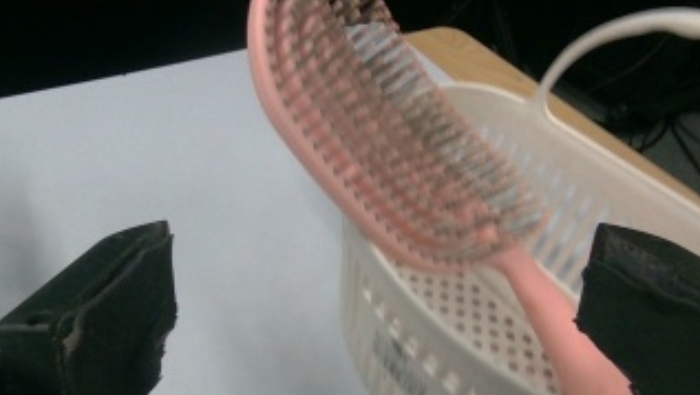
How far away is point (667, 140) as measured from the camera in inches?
58.00

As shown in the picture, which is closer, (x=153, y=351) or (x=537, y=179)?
(x=153, y=351)

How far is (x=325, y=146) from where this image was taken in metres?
0.138

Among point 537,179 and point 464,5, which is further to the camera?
point 464,5

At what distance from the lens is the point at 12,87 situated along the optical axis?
1122mm

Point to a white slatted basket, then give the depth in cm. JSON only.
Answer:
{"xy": [436, 387], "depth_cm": 15.0}

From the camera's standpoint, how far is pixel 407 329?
148mm

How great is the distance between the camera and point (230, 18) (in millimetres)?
1283

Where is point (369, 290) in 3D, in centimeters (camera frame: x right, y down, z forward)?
(0.7, 3.2, 16.5)

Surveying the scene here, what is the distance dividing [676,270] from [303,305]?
195 mm

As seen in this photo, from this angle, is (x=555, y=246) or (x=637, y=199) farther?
(x=555, y=246)

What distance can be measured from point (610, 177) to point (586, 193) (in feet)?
0.041

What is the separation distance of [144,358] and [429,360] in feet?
0.312

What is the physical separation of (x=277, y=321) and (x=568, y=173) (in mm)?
152

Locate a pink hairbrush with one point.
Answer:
(380, 142)

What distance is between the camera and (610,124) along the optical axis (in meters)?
1.464

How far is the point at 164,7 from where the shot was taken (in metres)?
1.182

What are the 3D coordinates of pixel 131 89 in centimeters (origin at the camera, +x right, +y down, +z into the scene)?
(-17.1, -8.5, 37.1)

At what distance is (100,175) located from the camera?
0.302m
